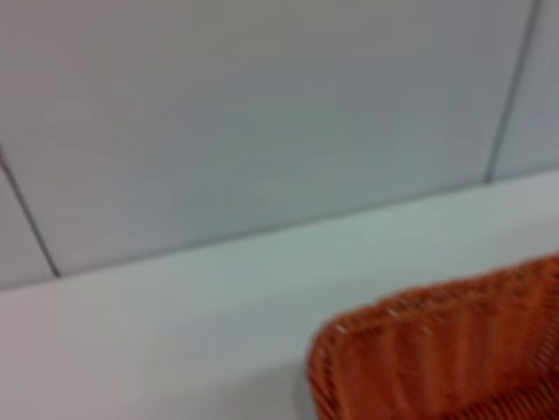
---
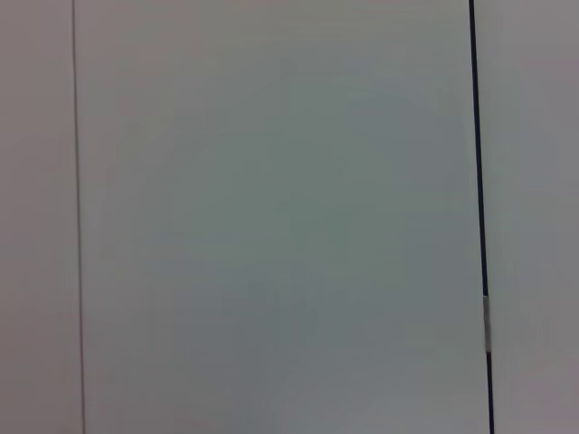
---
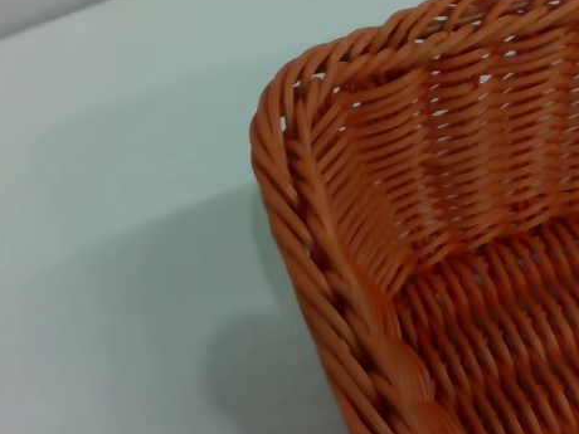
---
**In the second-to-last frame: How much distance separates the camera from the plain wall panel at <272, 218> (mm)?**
Its depth is about 496 millimeters.

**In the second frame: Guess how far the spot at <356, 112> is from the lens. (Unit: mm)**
Its depth is about 471 millimeters.

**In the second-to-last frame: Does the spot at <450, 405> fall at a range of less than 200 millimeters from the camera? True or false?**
False

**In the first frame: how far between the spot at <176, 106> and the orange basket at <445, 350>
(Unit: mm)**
The distance is about 273 millimeters.

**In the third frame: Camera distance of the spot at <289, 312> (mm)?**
It's about 340 millimeters away.

